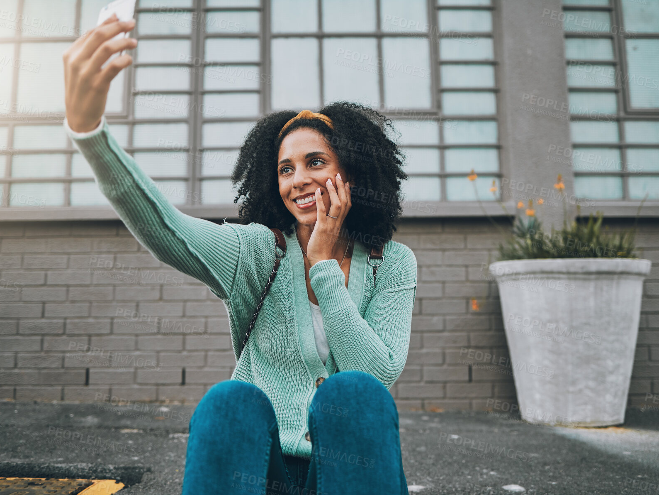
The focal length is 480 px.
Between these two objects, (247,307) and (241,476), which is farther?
(247,307)

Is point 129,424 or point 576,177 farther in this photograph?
point 576,177

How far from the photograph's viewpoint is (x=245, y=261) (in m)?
1.38

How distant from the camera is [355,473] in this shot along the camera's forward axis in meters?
1.09

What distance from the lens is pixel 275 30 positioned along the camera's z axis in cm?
429

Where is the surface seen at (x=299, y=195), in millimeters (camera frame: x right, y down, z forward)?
(-97, -167, 1567)

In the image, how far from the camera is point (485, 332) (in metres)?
3.85

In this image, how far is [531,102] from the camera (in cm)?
407

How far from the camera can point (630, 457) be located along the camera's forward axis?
2655 mm

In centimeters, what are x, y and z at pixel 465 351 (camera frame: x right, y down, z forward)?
(108, 82, 384)

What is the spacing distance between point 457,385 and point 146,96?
356 centimetres

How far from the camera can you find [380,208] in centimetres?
178

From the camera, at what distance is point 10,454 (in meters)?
2.50

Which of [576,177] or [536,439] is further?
[576,177]

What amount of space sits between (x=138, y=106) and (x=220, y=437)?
3803 mm

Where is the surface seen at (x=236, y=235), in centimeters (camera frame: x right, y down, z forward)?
(-26, -3, 136)

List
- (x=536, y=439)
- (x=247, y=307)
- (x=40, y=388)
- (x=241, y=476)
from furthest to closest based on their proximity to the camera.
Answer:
1. (x=40, y=388)
2. (x=536, y=439)
3. (x=247, y=307)
4. (x=241, y=476)

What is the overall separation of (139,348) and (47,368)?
721 millimetres

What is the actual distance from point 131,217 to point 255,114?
3.34m

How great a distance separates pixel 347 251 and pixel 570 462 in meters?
1.88

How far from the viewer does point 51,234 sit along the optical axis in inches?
154

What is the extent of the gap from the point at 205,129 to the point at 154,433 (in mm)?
2478

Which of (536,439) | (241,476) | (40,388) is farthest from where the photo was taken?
(40,388)
